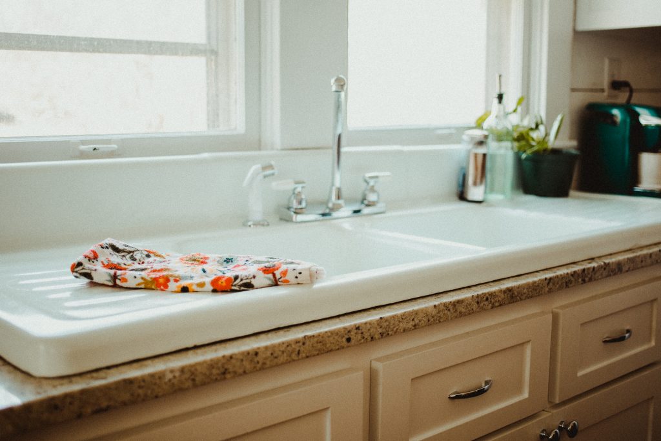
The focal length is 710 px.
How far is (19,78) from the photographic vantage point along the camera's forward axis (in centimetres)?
131

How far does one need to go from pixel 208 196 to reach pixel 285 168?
8.0 inches

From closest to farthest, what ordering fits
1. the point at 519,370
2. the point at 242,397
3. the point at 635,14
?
1. the point at 242,397
2. the point at 519,370
3. the point at 635,14

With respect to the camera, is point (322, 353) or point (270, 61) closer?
point (322, 353)

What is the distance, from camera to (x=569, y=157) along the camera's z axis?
202 centimetres

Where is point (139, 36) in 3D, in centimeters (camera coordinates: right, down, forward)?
(-39, -37, 146)

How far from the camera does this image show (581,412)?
4.42 ft

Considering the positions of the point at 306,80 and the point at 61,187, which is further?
the point at 306,80

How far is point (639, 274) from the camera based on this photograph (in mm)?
1444

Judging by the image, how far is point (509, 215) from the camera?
1810 mm

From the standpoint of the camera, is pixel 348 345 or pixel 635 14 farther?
pixel 635 14

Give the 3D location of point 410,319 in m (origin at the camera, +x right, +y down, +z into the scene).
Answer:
(0.11, 0.14, 0.99)

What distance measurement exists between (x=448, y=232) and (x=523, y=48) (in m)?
0.74

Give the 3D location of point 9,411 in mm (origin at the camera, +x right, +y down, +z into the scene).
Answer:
(-295, 175, 656)

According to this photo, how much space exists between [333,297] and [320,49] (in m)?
0.86

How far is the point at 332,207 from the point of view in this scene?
1.59 meters

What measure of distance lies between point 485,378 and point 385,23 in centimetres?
109

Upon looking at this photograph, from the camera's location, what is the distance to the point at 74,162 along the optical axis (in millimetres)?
1288

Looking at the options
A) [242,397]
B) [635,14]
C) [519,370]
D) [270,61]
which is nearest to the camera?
[242,397]

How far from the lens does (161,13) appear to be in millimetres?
1480

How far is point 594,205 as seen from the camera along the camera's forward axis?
1.89 meters

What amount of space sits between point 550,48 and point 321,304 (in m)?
1.52

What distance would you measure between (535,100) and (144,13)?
1245 mm
